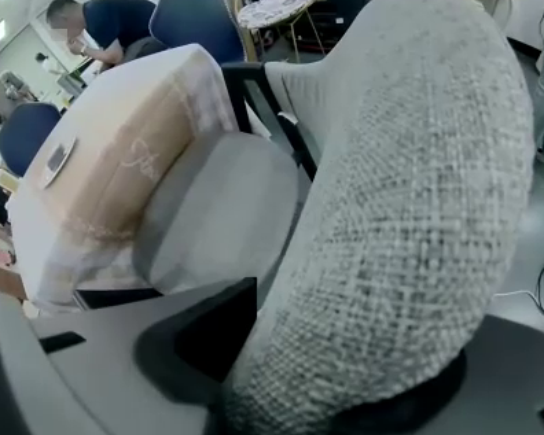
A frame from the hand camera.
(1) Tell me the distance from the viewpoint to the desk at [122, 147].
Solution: approximately 12.8 inches
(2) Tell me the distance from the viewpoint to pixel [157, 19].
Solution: approximately 22.9 inches
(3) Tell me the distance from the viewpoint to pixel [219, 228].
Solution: approximately 17.1 inches
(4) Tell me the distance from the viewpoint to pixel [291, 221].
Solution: approximately 15.7 inches
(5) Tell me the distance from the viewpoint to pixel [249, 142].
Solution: approximately 19.6 inches
